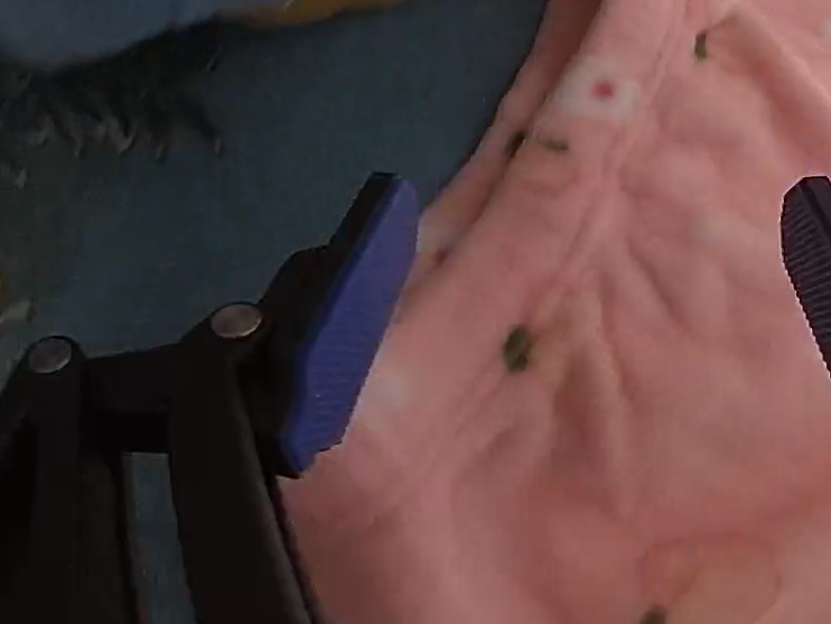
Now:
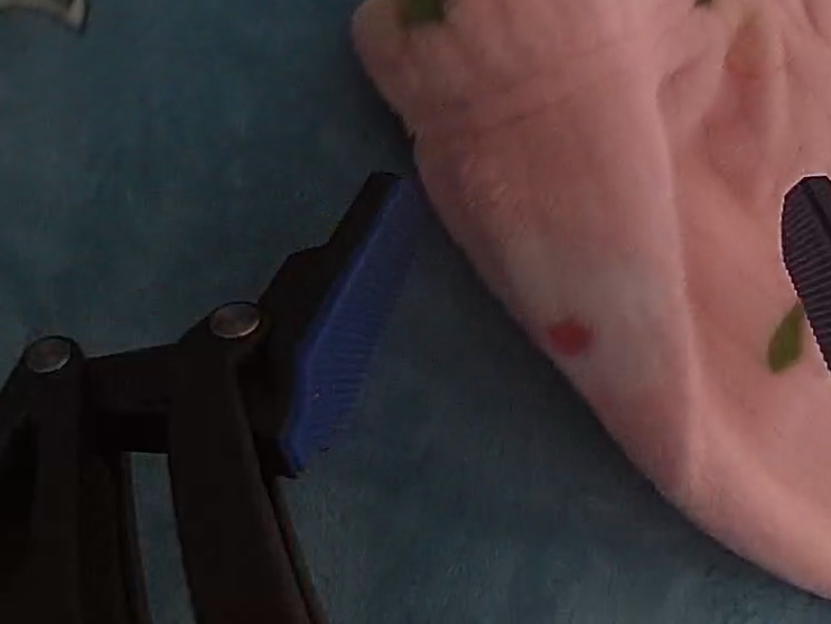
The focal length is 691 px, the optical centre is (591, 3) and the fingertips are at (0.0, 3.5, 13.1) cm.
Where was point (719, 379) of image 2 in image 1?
out of view
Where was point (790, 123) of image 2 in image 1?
[631, 457]
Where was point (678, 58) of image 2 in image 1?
[482, 443]
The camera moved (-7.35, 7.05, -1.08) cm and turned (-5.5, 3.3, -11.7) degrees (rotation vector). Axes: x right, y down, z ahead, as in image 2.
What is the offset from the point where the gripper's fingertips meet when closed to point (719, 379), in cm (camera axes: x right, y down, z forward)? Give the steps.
Match in image 1: out of view, so can't triangulate
Depth by eye ≈ 13.7 cm
Right of the camera ≈ 2.9 cm
Down from the camera ≈ 8.5 cm
Offset = (right, down, depth) − fingertips = (2.9, 8.5, 13.7) − (0.0, 3.5, 13.1) = (2.9, 5.0, 0.6) cm
Between the fingers? no
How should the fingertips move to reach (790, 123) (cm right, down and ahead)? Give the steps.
Match in image 1: (631, 457)
Lens distortion: significant, but it mostly cancels in the depth
Without the rotation = (631, 457) rotated by (5.5, -3.3, 11.7) degrees = (509, 363)
Parallax in x = 509 − 790 = -281 px
Pixels from centre = 509 − 591 = -82 px
Depth = (focal length × move right − pixels from centre × move ahead) ÷ parallax = (691 × (-7.35) − (-82) × (-1.08)) ÷ (-281) = (-5078.85 − 88.56) ÷ (-281) = -5167.41 ÷ (-281) = 18.4 cm
Right of the camera ≈ 5.5 cm
Down from the camera ≈ 3.3 cm
Offset = (right, down, depth) − fingertips = (5.5, 3.3, 18.4) − (0.0, 3.5, 13.1) = (5.5, -0.2, 5.3) cm
Between the fingers? no
